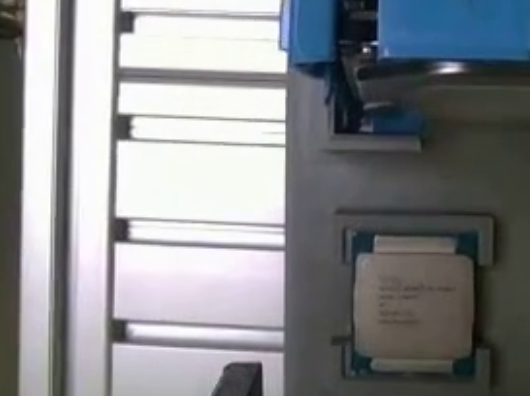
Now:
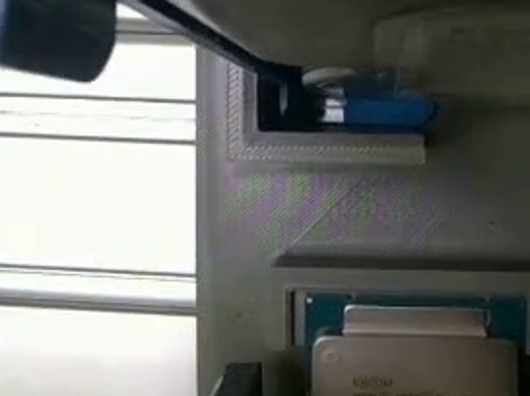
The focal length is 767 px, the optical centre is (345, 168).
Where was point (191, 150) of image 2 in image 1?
[281, 149]
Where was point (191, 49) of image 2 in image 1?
[283, 91]
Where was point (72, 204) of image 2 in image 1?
[207, 183]
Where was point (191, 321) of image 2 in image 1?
[279, 252]
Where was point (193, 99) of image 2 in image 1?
[283, 120]
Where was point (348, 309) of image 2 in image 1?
[376, 238]
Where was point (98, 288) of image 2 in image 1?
[222, 233]
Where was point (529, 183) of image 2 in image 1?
[479, 167]
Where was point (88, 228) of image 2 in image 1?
[216, 197]
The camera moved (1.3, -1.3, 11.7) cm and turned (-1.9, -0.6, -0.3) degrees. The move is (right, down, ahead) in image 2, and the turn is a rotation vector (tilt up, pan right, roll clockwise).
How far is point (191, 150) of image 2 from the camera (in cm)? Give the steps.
Same point in image 1: (281, 149)
Lens distortion: small
Corrected for the turn = (281, 149) rotated by (1.9, 0.6, 0.3) degrees = (289, 123)
Shift in x = 289 − 191 = 98 px
Pixels from centre = 289 − 345 = -56 px
Depth = (focal length × move right − pixels from centre × move ahead) / shift = (767 × 1.3 − (-56) × 11.7) / 98 = (997.1 − (-655.2)) / 98 = 1652.3 / 98 = 16.9 cm
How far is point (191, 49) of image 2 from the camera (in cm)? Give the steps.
Same point in image 1: (283, 91)
Lens distortion: small
Corrected for the turn = (283, 91) rotated by (1.9, 0.6, 0.3) degrees = (291, 65)
Shift in x = 291 − 191 = 100 px
Pixels from centre = 291 − 345 = -54 px
Depth = (focal length × move right − pixels from centre × move ahead) / shift = (767 × 1.3 − (-54) × 11.7) / 100 = (997.1 − (-631.8)) / 100 = 1628.9 / 100 = 16.3 cm
